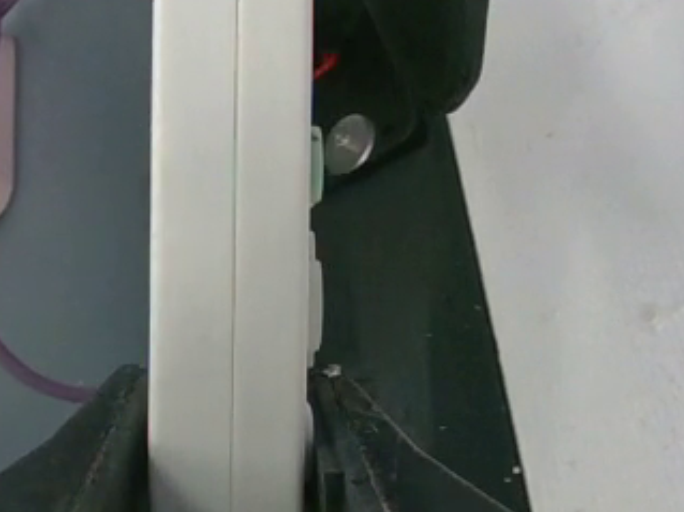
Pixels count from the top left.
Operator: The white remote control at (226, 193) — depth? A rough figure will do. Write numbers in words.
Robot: eleven centimetres
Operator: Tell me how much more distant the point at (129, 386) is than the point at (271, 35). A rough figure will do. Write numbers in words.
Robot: two centimetres
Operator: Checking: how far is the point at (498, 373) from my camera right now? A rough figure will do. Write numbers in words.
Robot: thirty-six centimetres
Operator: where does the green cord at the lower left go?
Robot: The cord at the lower left is purple, not green, and it runs behind the dark finger.
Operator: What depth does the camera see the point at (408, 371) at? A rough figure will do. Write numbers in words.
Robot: thirty-eight centimetres
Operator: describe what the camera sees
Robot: A white, remote-like device with raised buttons is seen edge-on between dark gripper fingers, with grey, dark and pale surfaces behind it.
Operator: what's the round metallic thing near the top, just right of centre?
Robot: silver screw or bolt head
